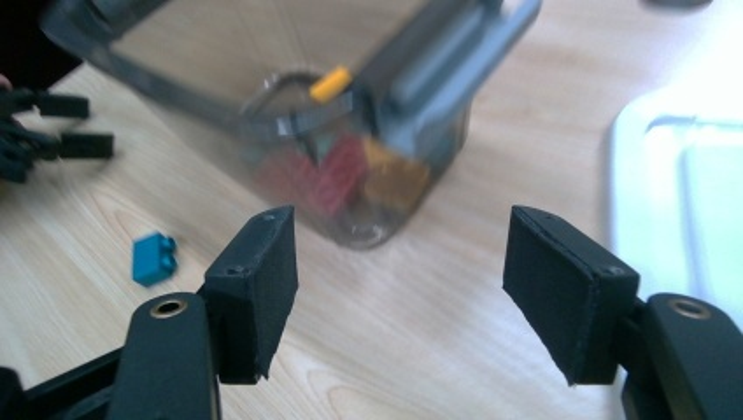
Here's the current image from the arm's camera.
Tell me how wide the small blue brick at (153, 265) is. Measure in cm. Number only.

2.7

